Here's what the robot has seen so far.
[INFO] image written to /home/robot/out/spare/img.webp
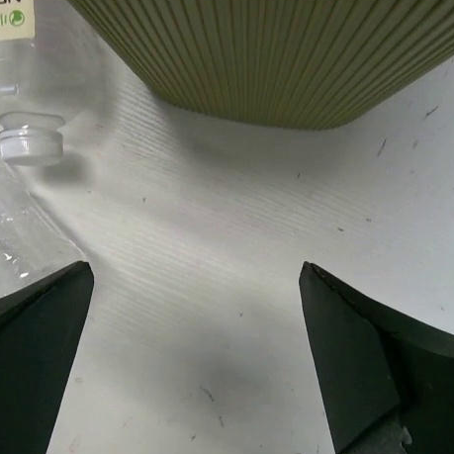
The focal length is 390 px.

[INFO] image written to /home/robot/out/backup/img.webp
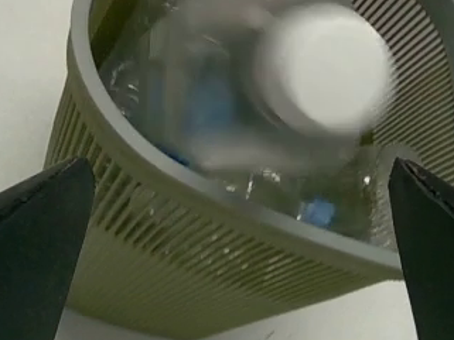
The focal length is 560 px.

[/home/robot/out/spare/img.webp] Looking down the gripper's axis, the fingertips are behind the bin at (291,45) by 7.7cm.
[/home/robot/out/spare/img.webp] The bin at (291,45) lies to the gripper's right.
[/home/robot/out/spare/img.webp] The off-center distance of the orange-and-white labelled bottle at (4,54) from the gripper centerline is 11.9cm to the left.
